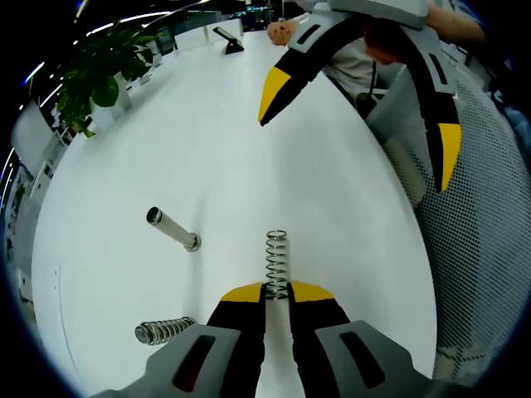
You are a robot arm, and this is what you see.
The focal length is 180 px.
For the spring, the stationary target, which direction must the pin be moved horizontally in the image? Right
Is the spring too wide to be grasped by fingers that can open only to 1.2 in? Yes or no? No
